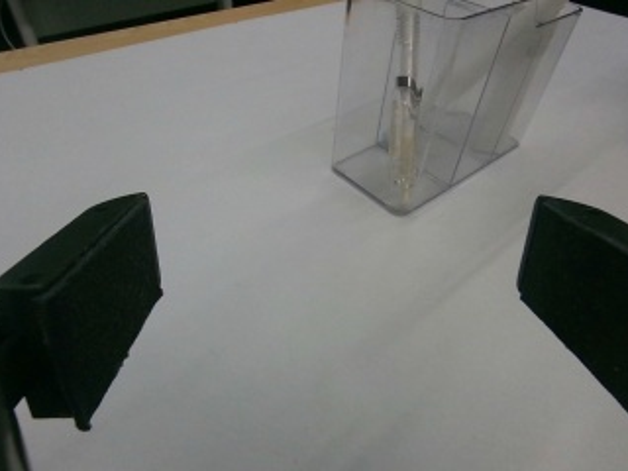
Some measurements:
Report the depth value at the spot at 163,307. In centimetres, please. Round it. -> 18 centimetres
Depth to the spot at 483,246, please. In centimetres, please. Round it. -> 22 centimetres
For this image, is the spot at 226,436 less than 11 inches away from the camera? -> yes
